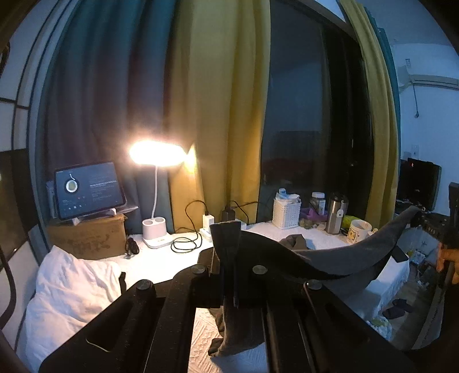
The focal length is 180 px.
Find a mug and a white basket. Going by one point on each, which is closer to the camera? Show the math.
Mug: pixel (359, 229), depth ≈ 50.9 cm
White basket: pixel (287, 212), depth ≈ 70.3 cm
Comparison: 50.9 < 70.3
Closer: mug
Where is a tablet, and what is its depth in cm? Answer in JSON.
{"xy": [89, 189], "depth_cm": 42.2}
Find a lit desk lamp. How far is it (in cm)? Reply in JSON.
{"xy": [156, 183], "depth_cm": 56.3}
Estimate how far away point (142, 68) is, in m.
0.42
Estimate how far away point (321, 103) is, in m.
0.94
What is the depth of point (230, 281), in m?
0.08
